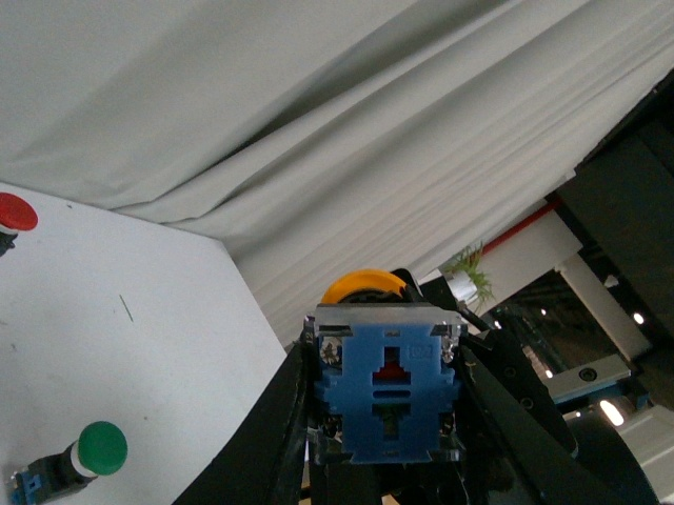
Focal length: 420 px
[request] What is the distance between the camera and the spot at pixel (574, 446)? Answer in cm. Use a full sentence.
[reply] Seen from the camera, the spot at pixel (574, 446) lies at a depth of 14.7 cm.
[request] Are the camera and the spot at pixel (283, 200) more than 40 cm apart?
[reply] yes
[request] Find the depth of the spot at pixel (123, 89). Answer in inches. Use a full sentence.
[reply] The estimated depth of the spot at pixel (123, 89) from the camera is 16.0 in.
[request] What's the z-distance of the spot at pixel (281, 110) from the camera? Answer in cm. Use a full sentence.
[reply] In camera coordinates, the spot at pixel (281, 110) has a depth of 57.6 cm.
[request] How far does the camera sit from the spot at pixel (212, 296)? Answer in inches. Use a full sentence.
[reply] The distance between the lens and the spot at pixel (212, 296) is 29.1 in.
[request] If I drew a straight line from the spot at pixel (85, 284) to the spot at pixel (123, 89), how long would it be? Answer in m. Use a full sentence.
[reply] Measured point to point, the spot at pixel (85, 284) and the spot at pixel (123, 89) are 0.225 m apart.
